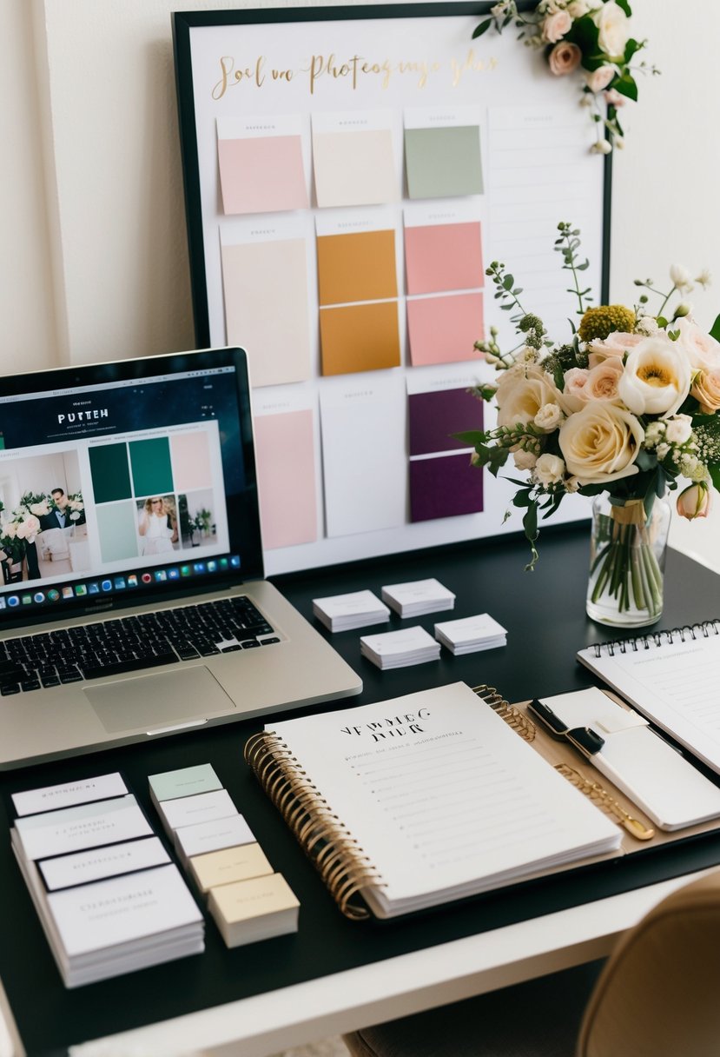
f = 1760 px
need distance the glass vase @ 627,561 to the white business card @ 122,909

approx. 0.57 m

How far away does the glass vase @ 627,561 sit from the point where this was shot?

approx. 1.51 m

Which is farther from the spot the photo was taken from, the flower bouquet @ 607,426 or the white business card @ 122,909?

the flower bouquet

